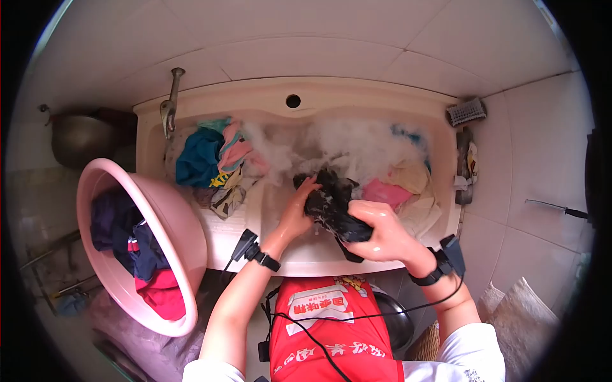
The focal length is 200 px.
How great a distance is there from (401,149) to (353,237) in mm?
415

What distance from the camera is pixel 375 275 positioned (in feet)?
4.06

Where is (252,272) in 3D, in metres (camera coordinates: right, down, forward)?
(-0.097, 0.179, 0.336)

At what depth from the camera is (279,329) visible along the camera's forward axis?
0.45m

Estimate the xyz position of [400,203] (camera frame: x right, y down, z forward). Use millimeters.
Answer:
(296, 73, 541)

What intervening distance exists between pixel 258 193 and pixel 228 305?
322 millimetres

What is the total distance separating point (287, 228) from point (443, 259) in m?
0.30

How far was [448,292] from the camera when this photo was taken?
22.2 cm

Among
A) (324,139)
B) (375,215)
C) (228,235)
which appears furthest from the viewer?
(324,139)

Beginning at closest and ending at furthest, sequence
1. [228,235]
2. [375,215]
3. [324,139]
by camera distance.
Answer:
[375,215] < [228,235] < [324,139]

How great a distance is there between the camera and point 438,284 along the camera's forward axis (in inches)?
8.96

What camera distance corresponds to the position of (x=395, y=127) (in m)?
0.52

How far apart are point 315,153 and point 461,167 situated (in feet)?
1.44

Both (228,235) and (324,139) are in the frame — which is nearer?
(228,235)

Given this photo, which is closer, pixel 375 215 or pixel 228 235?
pixel 375 215

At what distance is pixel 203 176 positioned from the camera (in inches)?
18.64

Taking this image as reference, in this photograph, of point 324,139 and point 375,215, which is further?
point 324,139

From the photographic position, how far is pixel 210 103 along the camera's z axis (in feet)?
1.38

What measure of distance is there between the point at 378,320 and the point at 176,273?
52.2 cm

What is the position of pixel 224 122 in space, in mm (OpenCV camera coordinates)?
(-206, -148, 465)

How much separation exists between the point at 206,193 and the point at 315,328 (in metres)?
0.48

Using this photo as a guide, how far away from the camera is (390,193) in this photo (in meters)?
0.53

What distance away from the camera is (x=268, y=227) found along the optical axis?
552mm
